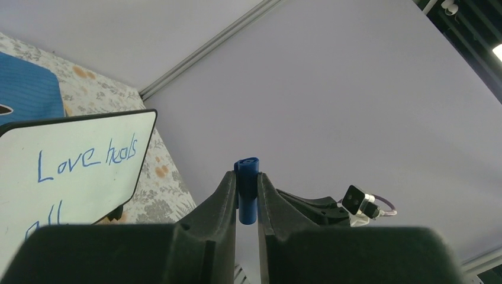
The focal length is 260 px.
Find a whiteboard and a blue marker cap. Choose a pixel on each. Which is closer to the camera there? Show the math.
Whiteboard: pixel (77, 183), depth ≈ 35.3 cm
Blue marker cap: pixel (247, 192), depth ≈ 13.9 cm
Compare the depths: 13.9 < 35.3
Answer: blue marker cap
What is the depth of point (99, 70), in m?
0.780
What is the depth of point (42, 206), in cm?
30.9
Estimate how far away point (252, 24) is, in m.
0.923
